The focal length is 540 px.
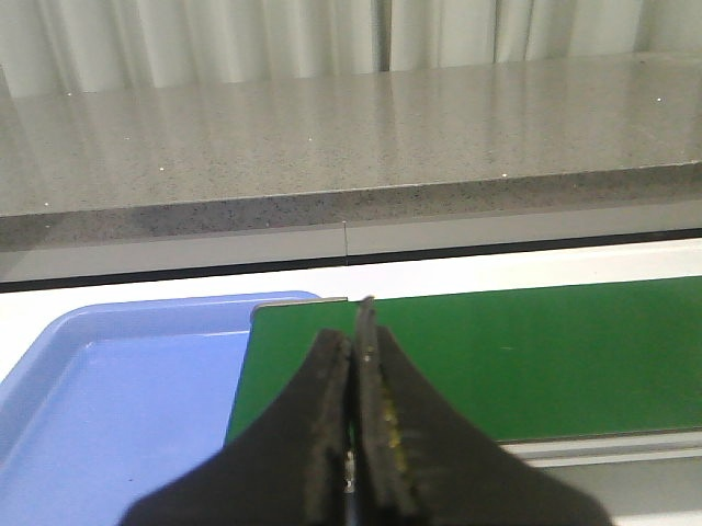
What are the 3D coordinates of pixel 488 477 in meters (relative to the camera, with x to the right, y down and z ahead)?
(0.016, 0.028, 0.064)

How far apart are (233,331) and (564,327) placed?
11.70 inches

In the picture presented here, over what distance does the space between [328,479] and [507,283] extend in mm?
526

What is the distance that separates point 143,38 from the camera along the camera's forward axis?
103.5cm

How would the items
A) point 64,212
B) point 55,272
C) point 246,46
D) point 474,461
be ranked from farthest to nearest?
point 246,46 > point 55,272 > point 64,212 > point 474,461

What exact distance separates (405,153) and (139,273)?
0.345m

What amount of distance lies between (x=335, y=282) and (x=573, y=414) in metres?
0.315

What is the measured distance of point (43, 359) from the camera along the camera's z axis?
47.1cm

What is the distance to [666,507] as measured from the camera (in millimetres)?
339

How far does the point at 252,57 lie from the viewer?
1.065m

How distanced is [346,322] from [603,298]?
0.650 feet

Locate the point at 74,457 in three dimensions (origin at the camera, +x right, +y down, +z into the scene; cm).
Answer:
(-20.5, 16.2, 40.1)

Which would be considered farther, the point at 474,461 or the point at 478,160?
the point at 478,160

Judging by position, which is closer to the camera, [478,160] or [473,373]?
[473,373]

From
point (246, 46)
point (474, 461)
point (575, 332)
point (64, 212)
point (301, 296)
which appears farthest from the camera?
point (246, 46)

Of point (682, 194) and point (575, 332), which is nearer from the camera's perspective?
point (575, 332)

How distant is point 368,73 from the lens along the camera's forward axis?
1.090 m

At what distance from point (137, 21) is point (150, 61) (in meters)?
0.075

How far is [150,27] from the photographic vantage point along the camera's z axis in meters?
1.025

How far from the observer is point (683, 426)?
1.002ft

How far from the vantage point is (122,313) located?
513mm

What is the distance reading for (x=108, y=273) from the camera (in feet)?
2.035

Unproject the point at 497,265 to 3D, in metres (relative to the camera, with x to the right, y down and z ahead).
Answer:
(0.162, 0.030, 0.598)
